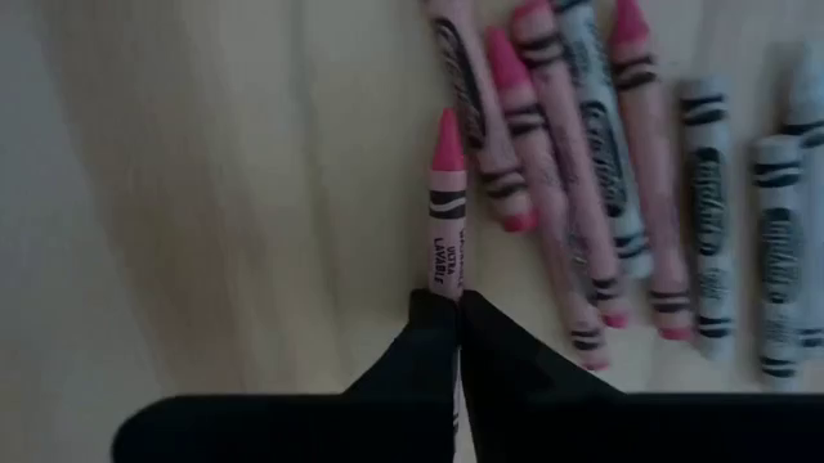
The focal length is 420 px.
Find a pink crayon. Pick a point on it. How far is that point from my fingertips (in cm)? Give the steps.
Where the fingertips would meet: pixel (457, 305), depth ≈ 10.9 cm
Pink crayon: pixel (444, 219), depth ≈ 8.9 cm
Forward = object depth - fingertip depth = 8.9 - 10.9 = -2.0 cm
Right of the fingertips ≈ -0.5 cm
Down from the fingertips ≈ -2.2 cm
Distance = sqrt(forward^2 + right^2 + down^2) = sqrt((-2.0)^2 + (-0.5)^2 + (-2.2)^2) = 3.0 cm
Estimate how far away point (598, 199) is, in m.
0.09
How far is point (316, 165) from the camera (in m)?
0.09
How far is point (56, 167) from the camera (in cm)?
8.2
